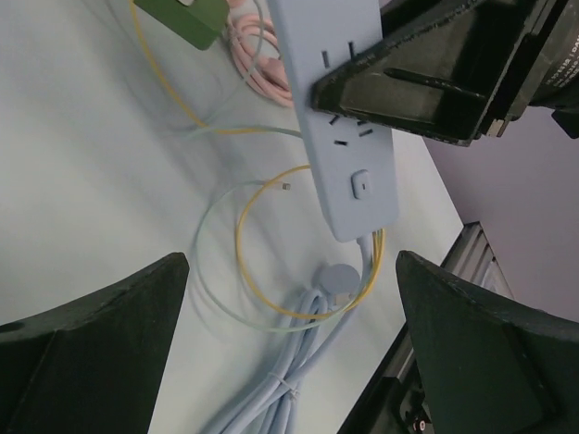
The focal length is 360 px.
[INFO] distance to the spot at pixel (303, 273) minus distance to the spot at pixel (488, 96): 18.3 centimeters
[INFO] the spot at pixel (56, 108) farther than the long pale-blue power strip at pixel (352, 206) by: 3.2 centimeters
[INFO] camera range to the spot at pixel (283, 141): 37.6 centimeters
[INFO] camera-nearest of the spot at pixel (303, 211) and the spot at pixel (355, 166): the spot at pixel (355, 166)
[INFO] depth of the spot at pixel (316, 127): 17.8 centimeters
